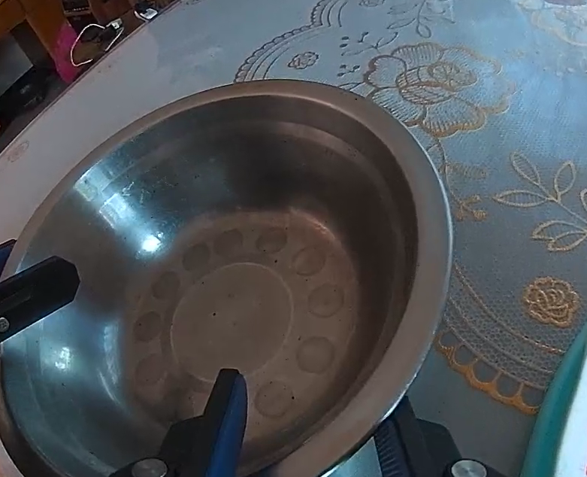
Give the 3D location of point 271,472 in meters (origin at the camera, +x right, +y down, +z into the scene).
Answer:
(-0.005, 0.055, 0.099)

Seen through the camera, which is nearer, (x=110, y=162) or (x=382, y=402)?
(x=382, y=402)

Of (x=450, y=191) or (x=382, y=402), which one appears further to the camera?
(x=450, y=191)

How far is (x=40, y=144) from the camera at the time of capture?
13.90 inches

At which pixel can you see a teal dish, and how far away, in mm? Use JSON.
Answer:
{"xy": [540, 426], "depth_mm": 117}

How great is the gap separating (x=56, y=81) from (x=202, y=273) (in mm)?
2813

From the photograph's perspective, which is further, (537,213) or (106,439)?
(537,213)

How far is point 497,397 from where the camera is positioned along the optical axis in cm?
14.0

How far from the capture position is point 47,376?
6.28 inches

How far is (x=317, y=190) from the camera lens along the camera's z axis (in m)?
0.187

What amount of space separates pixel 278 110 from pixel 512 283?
0.116m

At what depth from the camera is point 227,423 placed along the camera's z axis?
0.317 feet

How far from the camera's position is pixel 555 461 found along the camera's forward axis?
0.082m

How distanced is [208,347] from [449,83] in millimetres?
193

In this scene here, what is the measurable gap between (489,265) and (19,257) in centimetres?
19.5

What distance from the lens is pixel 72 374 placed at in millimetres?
169

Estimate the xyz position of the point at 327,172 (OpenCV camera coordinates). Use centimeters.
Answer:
(1.3, -2.6, 18.1)

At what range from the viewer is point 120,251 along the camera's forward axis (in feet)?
0.666
